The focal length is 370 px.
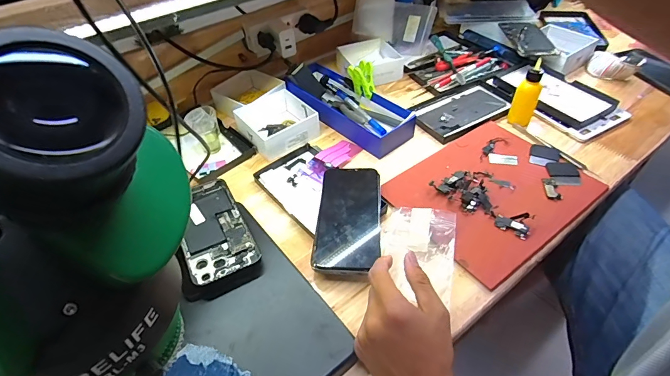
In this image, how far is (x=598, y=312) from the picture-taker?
522 mm

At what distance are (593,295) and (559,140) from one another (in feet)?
0.768

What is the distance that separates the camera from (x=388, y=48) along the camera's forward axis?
28.68 inches

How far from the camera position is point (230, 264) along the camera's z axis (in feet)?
1.339

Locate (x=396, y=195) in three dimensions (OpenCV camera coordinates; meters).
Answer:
(0.084, 0.011, 0.496)

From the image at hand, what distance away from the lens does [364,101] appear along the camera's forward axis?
2.098 feet

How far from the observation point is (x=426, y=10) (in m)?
0.705

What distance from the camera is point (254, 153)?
58.8cm

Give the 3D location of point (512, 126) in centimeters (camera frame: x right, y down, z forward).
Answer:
(28.6, -10.0, 59.2)

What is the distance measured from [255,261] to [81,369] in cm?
25.0

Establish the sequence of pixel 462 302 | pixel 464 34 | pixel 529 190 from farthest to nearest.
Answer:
pixel 464 34, pixel 529 190, pixel 462 302

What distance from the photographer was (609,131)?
566 mm

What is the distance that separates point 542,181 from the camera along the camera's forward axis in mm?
493

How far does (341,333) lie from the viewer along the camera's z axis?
0.362 m

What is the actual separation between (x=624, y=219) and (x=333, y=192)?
43.5cm

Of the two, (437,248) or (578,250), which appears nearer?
(437,248)

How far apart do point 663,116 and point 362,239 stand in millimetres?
532

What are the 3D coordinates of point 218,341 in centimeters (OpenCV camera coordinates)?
(-11.5, 15.1, 36.0)

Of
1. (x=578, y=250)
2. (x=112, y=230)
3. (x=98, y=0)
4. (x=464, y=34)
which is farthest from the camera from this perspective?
(x=464, y=34)

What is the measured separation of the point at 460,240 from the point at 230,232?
276 millimetres

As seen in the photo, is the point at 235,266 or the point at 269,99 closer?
the point at 235,266

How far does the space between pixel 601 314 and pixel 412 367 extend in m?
0.376

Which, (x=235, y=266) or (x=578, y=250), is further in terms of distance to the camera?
(x=578, y=250)
